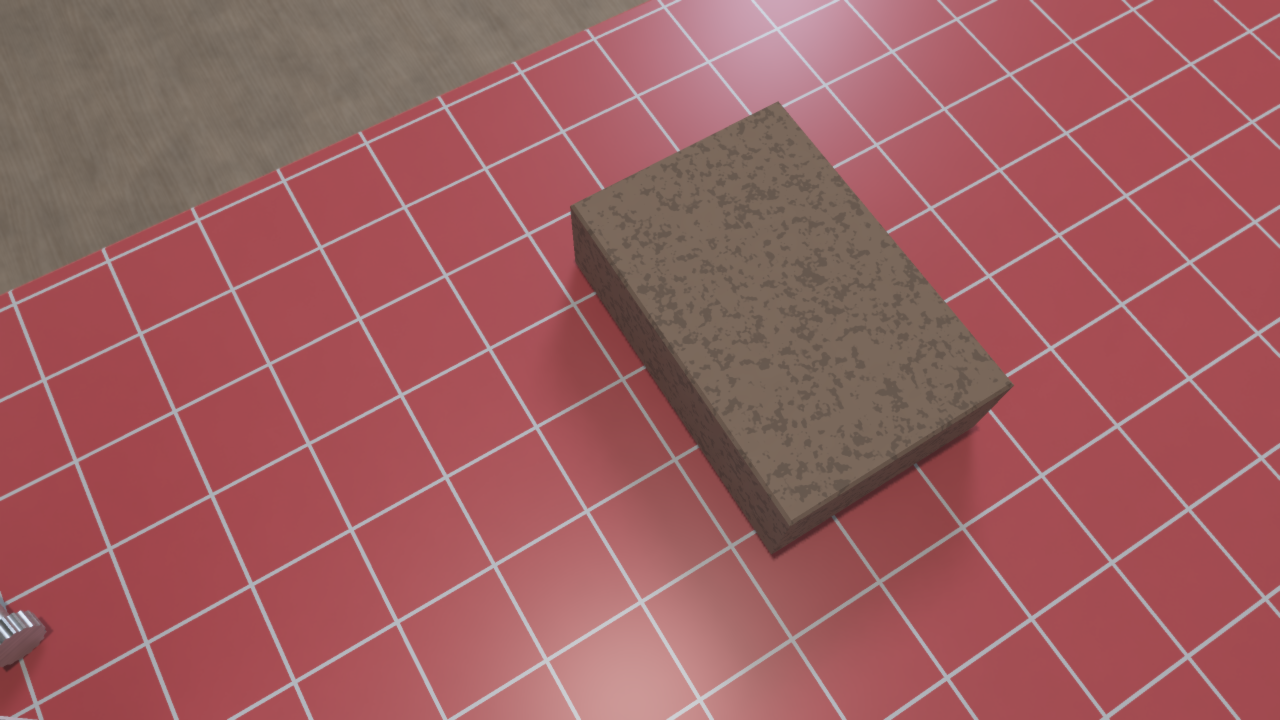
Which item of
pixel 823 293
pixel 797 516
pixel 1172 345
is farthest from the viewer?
pixel 1172 345

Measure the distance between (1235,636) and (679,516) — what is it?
0.130 m

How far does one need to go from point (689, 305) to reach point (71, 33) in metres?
1.519

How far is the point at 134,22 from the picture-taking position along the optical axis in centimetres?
140.1

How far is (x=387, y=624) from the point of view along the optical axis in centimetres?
21.5

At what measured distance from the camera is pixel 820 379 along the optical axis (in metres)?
0.210

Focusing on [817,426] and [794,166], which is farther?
[794,166]

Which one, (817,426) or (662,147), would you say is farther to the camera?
(662,147)

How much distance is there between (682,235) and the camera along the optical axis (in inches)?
8.85

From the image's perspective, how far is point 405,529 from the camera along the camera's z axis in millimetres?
224

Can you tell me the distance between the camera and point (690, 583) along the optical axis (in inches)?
8.67

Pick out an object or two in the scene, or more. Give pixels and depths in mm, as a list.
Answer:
- box [781, 322]: 216 mm

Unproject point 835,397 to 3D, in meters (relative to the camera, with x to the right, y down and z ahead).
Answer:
(0.043, 0.008, 0.209)

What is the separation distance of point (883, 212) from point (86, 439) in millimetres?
214

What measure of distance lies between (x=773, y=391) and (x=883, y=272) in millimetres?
41

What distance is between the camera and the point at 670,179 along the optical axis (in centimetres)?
23.1

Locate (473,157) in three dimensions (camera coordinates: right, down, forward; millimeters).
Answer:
(-47, -57, 268)

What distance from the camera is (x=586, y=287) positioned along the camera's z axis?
25.1 cm
